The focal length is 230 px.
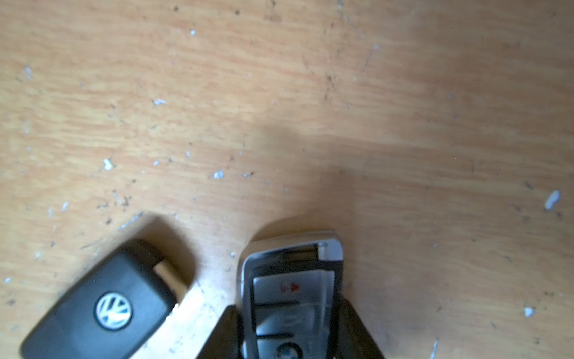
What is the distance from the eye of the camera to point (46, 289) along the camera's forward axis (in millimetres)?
94

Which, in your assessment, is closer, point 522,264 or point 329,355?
point 329,355

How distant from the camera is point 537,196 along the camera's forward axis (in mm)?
96

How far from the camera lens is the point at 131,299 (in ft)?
0.257

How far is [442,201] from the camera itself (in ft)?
0.312

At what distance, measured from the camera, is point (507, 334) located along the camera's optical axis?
0.098 m

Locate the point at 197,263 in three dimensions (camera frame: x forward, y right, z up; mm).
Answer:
(94, -38, -33)

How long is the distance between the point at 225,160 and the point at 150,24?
0.058 meters

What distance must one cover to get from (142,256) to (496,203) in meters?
0.141

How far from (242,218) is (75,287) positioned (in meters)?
0.064

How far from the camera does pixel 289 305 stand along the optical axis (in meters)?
0.074

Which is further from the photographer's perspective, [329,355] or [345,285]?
[345,285]

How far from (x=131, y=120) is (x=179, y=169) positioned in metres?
0.027

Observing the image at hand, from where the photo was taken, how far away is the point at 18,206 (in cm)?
9.2

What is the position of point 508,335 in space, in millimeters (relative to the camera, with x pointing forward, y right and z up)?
(98, 94, -62)

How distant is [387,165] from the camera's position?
0.094m

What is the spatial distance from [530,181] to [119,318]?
6.57 inches

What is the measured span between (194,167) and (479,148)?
0.378ft

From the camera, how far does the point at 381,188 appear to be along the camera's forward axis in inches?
3.71

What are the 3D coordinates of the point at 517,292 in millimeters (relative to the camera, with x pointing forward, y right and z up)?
(98, 97, -45)
